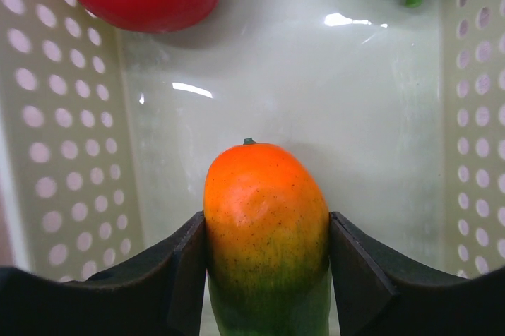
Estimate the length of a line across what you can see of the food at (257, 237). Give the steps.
True size ≈ 5.0 cm
Edge pixels: (207, 238), (328, 236)
Apparent size = √((328 - 207)² + (238 - 236)²) = 121 px
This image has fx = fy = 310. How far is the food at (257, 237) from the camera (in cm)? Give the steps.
Distance = focal length × true size / apparent size = 310 × 5.0 / 121 = 12.8 cm
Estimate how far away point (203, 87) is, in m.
0.19
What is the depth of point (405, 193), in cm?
18.8
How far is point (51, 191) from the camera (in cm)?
13.1
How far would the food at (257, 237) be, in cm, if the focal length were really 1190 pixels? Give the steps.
Distance = focal length × true size / apparent size = 1190 × 5.0 / 121 = 49.2 cm
